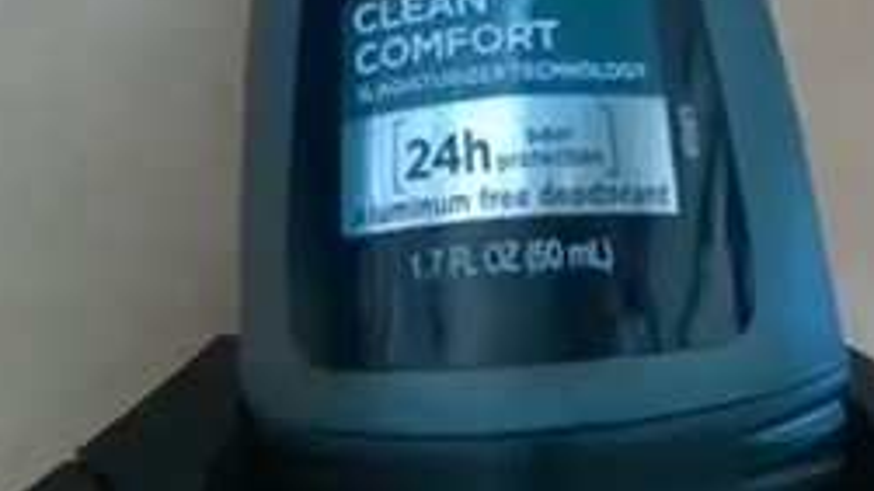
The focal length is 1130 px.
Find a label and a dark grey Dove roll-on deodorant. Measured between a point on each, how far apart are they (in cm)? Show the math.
Label: pixel (534, 301), depth: about 7.4 cm
Dark grey Dove roll-on deodorant: pixel (544, 50), depth: about 7.8 cm
Difference across the image: about 1.7 cm
Depth difference = 7.8 - 7.4 = 0.4 cm
Total distance = sqrt(difference across the image^2 + depth difference^2) = sqrt(1.7^2 + 0.4^2) = 1.7 cm
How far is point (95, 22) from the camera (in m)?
0.11
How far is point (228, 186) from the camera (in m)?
0.12
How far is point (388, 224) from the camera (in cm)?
7.7
